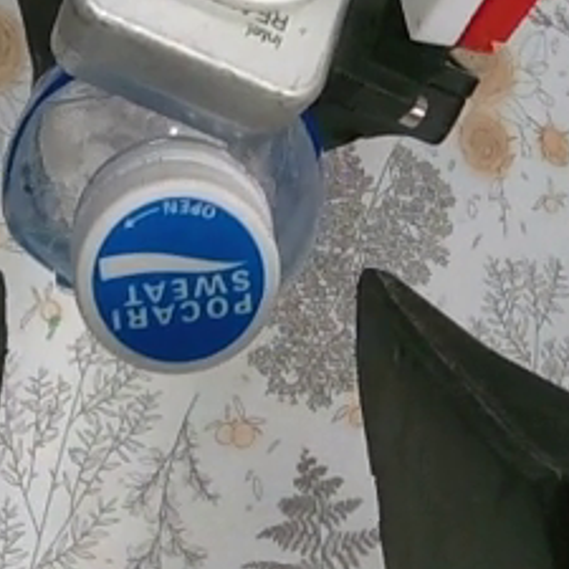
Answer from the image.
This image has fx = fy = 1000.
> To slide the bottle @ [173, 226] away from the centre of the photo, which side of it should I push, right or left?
right
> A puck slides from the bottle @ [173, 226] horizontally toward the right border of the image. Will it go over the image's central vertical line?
yes
